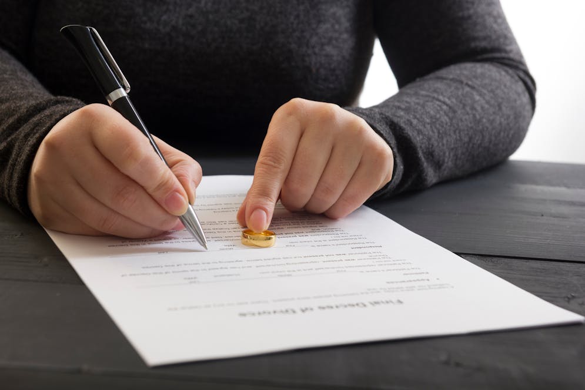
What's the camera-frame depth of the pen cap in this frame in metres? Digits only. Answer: 0.46
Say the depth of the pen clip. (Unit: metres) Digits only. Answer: 0.47
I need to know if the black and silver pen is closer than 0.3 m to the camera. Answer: No
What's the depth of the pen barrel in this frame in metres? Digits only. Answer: 0.45
